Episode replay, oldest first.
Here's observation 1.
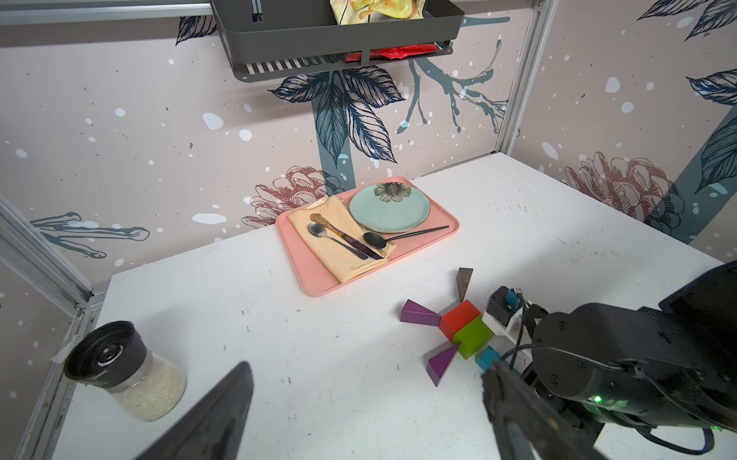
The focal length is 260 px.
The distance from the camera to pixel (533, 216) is 632 mm.
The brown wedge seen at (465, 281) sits 465 mm from the camera.
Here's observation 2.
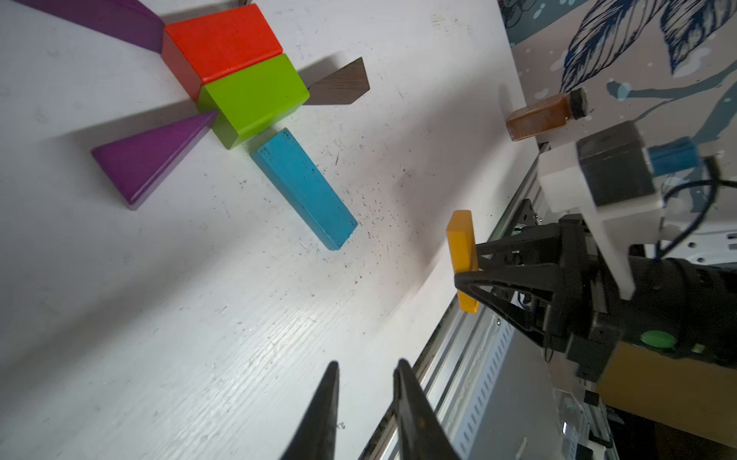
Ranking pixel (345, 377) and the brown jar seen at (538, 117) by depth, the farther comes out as the brown jar seen at (538, 117).
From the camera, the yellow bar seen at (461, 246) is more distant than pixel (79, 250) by 88 mm.
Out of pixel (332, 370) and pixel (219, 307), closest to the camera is pixel (332, 370).
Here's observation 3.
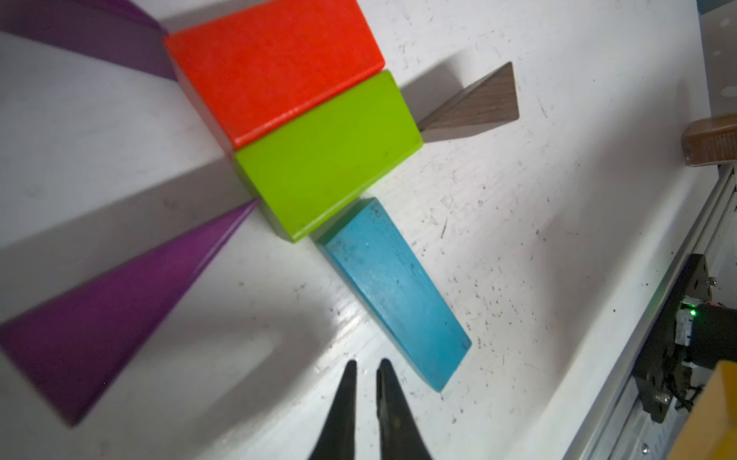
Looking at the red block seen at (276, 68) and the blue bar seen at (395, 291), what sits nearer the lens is the red block.
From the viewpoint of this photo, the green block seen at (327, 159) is 82 mm away.
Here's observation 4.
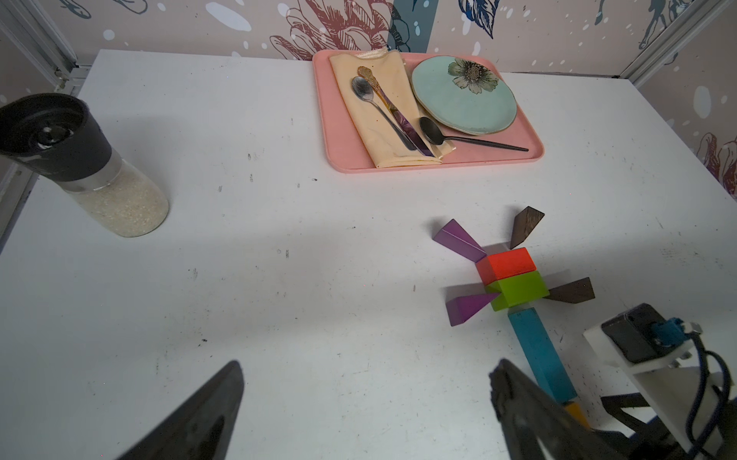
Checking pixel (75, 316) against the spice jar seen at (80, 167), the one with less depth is the spice jar seen at (80, 167).
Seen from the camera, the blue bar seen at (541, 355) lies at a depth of 292 mm.
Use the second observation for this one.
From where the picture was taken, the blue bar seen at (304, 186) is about 192 mm away.
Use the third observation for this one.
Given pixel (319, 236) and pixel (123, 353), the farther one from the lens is pixel (319, 236).
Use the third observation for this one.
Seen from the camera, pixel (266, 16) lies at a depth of 74 mm.
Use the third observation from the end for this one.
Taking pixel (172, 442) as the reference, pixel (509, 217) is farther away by 301 mm.
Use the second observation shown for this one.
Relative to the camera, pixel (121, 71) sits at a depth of 143 mm.
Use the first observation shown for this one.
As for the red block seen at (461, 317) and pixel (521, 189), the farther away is pixel (521, 189).
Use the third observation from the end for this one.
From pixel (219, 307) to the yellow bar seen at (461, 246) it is 182 mm.
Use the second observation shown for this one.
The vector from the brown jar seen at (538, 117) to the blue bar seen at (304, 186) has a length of 434 mm.
